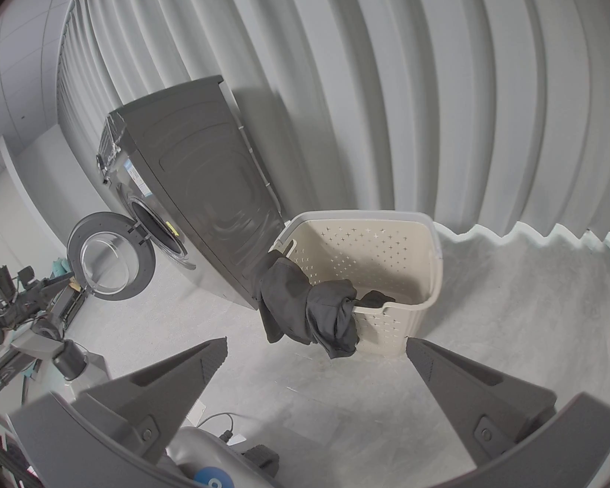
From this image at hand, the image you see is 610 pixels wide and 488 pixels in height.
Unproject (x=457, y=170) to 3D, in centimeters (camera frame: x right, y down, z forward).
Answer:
(55.2, -26.6, 55.4)

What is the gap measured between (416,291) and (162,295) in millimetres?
1492

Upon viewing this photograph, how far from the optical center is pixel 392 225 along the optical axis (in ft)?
1.521

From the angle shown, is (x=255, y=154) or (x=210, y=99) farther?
(x=255, y=154)

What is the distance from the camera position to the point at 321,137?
2.338 feet

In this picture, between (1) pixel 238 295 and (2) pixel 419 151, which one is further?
(1) pixel 238 295

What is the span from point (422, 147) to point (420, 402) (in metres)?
0.790

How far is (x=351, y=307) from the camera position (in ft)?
1.100

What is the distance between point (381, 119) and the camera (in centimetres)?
58.1

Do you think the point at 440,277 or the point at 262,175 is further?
the point at 262,175

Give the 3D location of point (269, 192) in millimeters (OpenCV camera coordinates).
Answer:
(-151, -220, 802)

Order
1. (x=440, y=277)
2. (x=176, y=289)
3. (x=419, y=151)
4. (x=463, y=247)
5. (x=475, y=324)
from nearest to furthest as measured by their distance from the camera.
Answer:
(x=440, y=277) < (x=475, y=324) < (x=419, y=151) < (x=463, y=247) < (x=176, y=289)

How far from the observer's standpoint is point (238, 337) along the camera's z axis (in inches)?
29.00

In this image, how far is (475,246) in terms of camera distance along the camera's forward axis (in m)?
0.647

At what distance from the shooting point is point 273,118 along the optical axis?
2.405ft

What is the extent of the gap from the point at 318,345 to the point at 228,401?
39.1 cm

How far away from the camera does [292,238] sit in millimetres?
558

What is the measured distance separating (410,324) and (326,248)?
37.0 cm

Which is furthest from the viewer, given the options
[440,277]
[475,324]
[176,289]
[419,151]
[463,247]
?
[176,289]

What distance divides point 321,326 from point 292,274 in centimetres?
12.0

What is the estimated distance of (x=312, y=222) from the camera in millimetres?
575

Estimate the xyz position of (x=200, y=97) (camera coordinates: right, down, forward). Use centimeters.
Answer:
(-33.3, -45.8, 47.1)

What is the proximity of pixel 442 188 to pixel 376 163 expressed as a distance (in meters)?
0.293
